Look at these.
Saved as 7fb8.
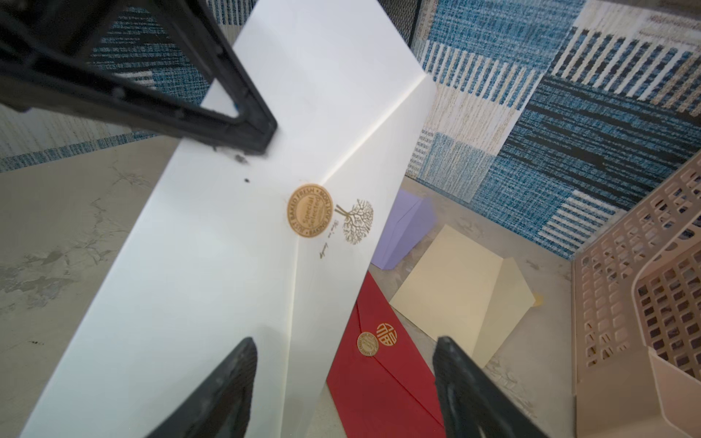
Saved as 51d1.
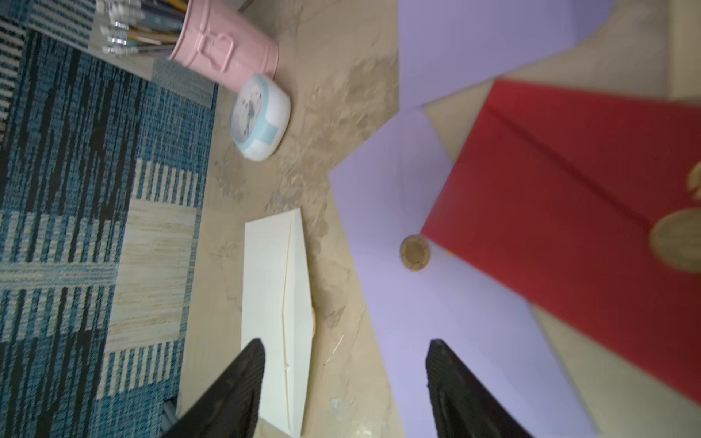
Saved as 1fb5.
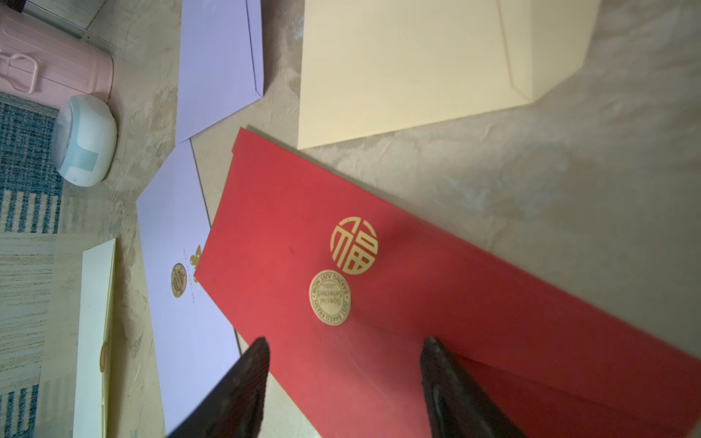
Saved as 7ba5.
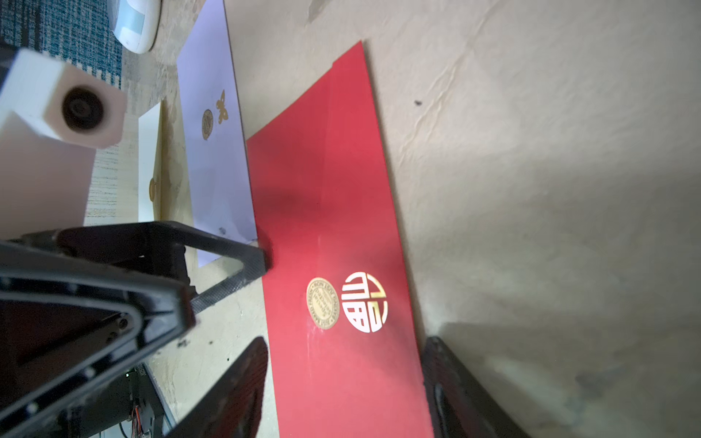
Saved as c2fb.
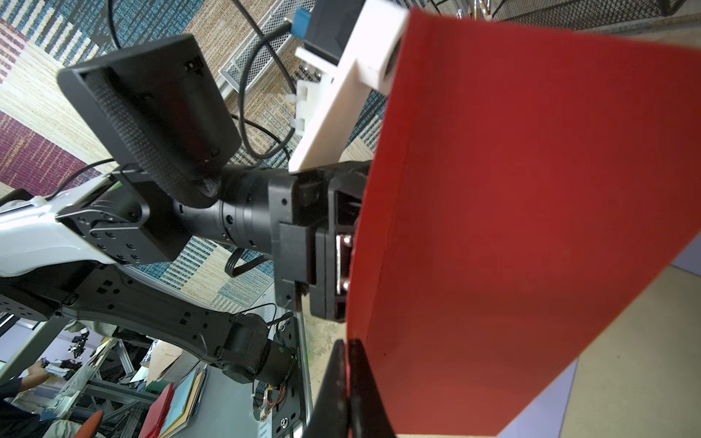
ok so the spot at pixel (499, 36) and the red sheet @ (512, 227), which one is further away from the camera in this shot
the red sheet @ (512, 227)
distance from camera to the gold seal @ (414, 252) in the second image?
0.19m
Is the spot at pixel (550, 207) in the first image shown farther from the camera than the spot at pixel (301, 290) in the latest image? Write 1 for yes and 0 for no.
1
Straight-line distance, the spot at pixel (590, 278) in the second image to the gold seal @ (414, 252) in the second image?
0.10m
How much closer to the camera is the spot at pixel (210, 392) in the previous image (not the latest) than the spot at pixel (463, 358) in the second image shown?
0.09m
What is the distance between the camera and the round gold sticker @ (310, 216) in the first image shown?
0.13m
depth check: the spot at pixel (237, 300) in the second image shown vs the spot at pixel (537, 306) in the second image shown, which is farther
the spot at pixel (237, 300) in the second image shown
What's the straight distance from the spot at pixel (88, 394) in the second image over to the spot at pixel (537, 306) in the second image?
0.64m
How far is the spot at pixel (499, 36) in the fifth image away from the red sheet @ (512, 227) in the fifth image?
0.05m
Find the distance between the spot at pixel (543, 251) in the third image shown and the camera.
0.08m
